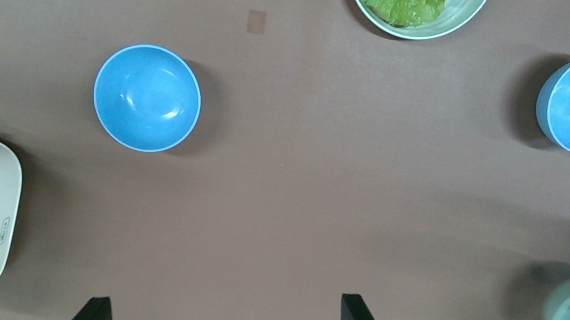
<question>For a student exercise: find the displacement, in the gripper frame, from the fingertips to the blue bowl at (146, 89). I need it in cm.</question>
<answer>13.7 cm left, then 12.1 cm up, then 38.1 cm forward.</answer>
